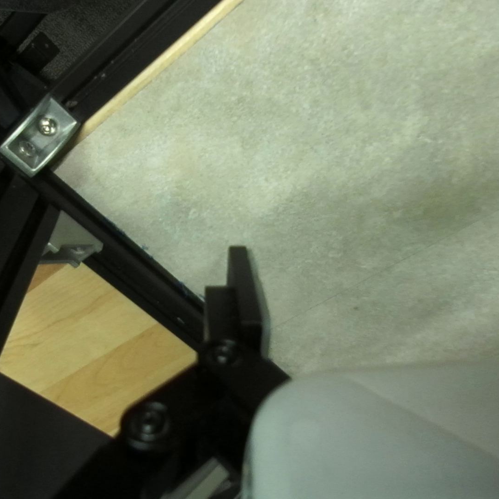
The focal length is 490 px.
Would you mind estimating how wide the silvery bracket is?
~0.8 inches
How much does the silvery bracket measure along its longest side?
~1.4 inches
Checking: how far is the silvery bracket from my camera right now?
~9.0 inches
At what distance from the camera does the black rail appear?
~10.5 inches
